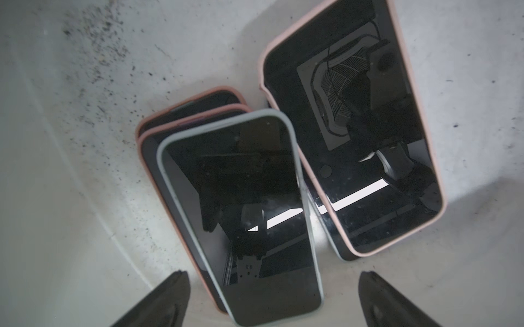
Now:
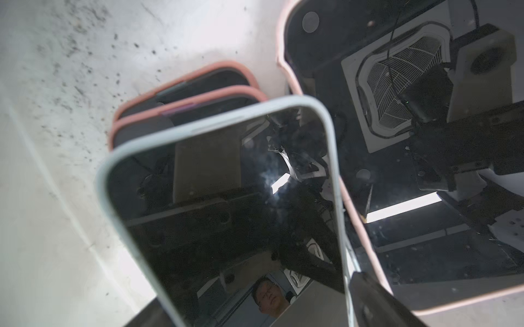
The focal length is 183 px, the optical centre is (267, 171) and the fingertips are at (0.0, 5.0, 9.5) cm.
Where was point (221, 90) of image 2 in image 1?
[222, 107]
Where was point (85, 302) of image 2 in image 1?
[113, 279]
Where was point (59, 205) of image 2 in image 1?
[86, 202]
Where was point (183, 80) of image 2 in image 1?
[190, 100]
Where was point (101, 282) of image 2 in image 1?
[123, 265]
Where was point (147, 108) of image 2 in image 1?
[168, 121]
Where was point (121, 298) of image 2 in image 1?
[140, 278]
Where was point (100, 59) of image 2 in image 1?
[120, 85]
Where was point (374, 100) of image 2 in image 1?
[328, 102]
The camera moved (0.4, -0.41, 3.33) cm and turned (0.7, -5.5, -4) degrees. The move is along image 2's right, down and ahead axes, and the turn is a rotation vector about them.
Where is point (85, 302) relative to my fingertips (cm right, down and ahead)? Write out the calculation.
In image 1: (113, 279)
Lens distortion: small
Without the rotation = (113, 279) rotated by (-0.7, 5.5, 4) degrees = (133, 264)
Parallax in x = 133 - 85 = 48 px
Pixels from centre = 133 - 267 = -134 px
Depth = (focal length · move right - pixels from centre · move ahead) / parallax = (183 · 0.4 - (-134) · 3.33) / 48 = (73.2 - (-446.22)) / 48 = 519.42 / 48 = 10.8 cm
Right of the camera ≈ -10.8 cm
Down from the camera ≈ 7.3 cm
Offset = (right, down, depth) - fingertips = (-10.8, 7.3, 10.8) - (0.0, 5.0, 9.5) = (-10.8, 2.3, 1.3) cm
Between the fingers? no
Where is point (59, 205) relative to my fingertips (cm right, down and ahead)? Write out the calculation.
In image 1: (86, 202)
Lens distortion: small
Without the rotation = (86, 202) rotated by (-0.7, 5.5, 4) degrees = (116, 191)
Parallax in x = 116 - 59 = 57 px
Pixels from centre = 116 - 267 = -151 px
Depth = (focal length · move right - pixels from centre · move ahead) / parallax = (183 · 0.4 - (-151) · 3.33) / 57 = (73.2 - (-502.83)) / 57 = 576.03 / 57 = 10.1 cm
Right of the camera = (x - centre x) · depth / focal length = (59 - 267) · 10.1 / 183 = -11.5 cm
Down from the camera = (y - centre y) · depth / focal length = (205 - 171) · 10.1 / 183 = 1.9 cm
Offset = (right, down, depth) - fingertips = (-11.5, 1.9, 10.1) - (0.0, 5.0, 9.5) = (-11.5, -3.1, 0.6) cm
Between the fingers? no
